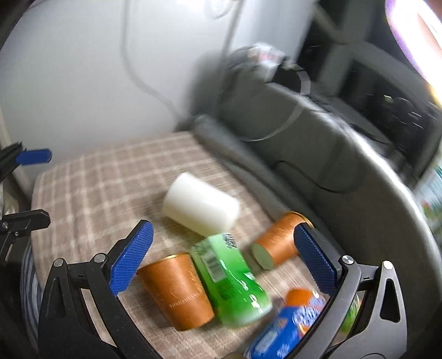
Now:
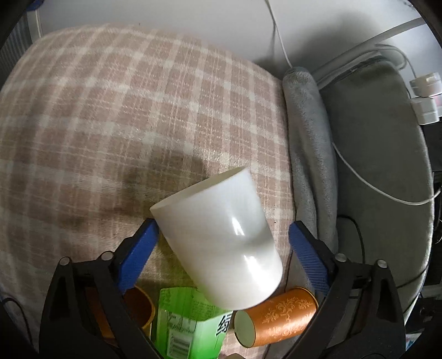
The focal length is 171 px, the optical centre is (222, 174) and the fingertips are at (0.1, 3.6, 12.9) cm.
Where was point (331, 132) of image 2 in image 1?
[234, 134]
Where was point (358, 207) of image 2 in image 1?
[277, 153]
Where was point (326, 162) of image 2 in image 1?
[239, 149]
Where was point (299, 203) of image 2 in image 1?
[243, 179]
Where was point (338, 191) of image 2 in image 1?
[262, 156]
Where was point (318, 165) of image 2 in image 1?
[235, 153]
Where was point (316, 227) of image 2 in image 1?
[261, 182]
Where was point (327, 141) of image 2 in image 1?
[233, 139]
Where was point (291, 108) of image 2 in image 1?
[205, 140]
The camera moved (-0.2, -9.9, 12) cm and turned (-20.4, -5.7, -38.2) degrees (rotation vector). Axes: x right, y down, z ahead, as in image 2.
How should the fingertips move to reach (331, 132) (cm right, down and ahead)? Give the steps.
Same point in image 1: (234, 134)
Lens distortion: too large to triangulate
Estimated depth ≈ 19.9 cm
Right of the camera ≈ 15.4 cm
Down from the camera ≈ -5.9 cm
From the fingertips = (right, down, depth) - fingertips = (15.4, -5.9, 19.9) - (0.1, 3.6, 12.9) = (15.3, -9.5, 7.0) cm
Would the fingertips close on that exact spot? no
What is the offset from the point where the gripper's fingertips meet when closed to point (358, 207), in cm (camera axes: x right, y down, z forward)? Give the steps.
Same point in image 1: (277, 153)
Lens distortion: too large to triangulate
Estimated depth ≈ 16.4 cm
Right of the camera ≈ 17.6 cm
Down from the camera ≈ 4.3 cm
From the fingertips = (right, down, depth) - fingertips = (17.6, 4.3, 16.4) - (0.1, 3.6, 12.9) = (17.5, 0.7, 3.5) cm
Would the fingertips close on that exact spot? no
